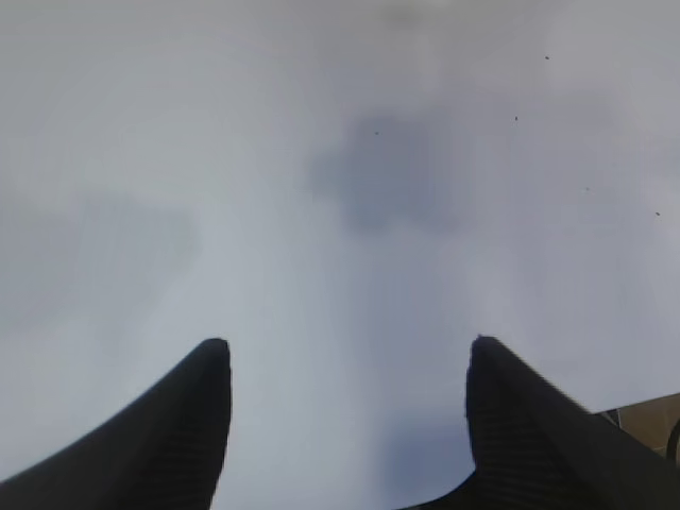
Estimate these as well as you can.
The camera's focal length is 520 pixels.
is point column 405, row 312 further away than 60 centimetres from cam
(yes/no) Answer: no
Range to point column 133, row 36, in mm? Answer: 281
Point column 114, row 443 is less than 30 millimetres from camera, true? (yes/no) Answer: no
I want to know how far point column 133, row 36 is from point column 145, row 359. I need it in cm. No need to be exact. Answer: 17
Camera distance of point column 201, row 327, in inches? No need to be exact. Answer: 11
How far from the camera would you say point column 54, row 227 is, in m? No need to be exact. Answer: 0.27
